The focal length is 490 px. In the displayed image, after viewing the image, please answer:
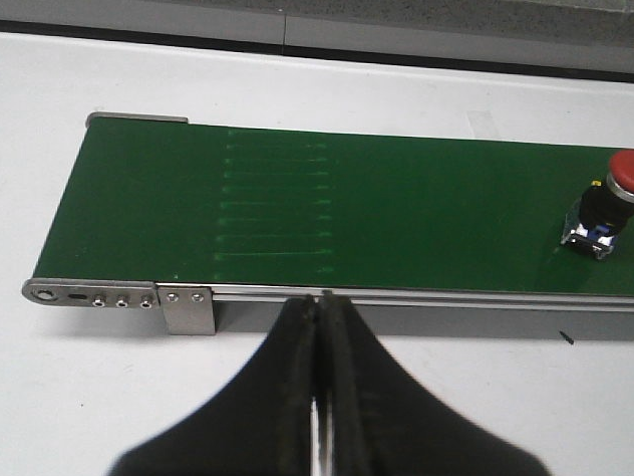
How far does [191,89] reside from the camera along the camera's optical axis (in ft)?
1.714

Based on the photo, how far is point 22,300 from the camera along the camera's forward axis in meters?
0.368

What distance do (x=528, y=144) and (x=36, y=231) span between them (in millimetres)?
419

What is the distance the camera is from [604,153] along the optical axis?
43.0 cm

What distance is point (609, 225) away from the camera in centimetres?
34.2

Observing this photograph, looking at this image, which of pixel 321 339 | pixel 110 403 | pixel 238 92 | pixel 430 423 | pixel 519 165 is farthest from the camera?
pixel 238 92

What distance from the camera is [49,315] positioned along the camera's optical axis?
36.4 cm

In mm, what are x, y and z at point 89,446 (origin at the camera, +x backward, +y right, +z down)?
(-318, -143, 131)

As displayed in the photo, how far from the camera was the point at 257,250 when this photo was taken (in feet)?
1.098

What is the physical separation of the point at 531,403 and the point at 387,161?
0.209 m

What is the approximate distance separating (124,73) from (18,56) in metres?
0.115

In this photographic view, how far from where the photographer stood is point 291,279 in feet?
1.064

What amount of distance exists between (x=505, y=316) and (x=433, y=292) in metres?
0.108

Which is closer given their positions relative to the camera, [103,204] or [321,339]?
[321,339]

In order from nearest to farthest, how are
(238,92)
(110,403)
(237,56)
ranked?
(110,403)
(238,92)
(237,56)

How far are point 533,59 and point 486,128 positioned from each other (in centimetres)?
13.2

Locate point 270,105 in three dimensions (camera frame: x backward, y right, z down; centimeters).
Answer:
(-52.3, -5.0, -14.2)

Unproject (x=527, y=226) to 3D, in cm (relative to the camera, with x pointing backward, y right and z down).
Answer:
(-37.1, 15.8, -0.9)

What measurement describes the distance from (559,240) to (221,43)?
42.2 cm

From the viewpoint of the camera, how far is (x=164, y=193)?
1.163 ft

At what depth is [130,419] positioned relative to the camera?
12.99 inches

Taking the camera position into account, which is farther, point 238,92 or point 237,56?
point 237,56

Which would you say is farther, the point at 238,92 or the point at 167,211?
the point at 238,92
